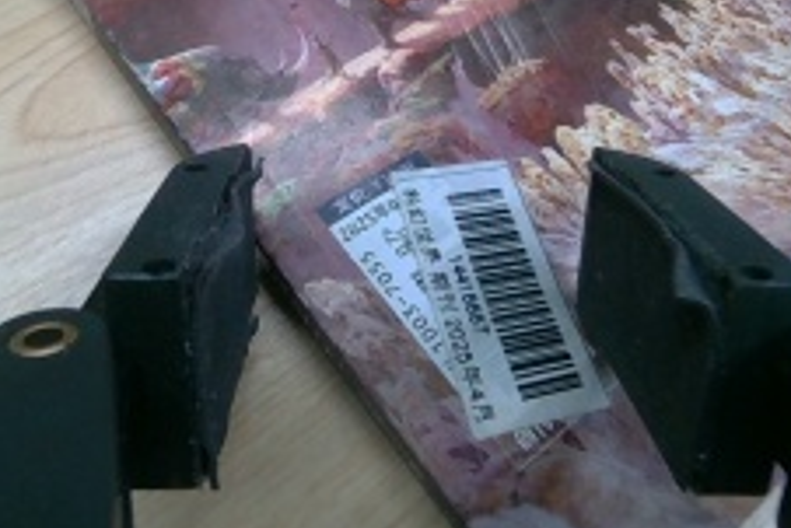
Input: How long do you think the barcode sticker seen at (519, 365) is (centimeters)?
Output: 3 centimeters
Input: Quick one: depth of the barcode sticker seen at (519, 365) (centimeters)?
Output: 9 centimeters
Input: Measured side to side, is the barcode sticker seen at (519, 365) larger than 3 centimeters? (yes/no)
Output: No
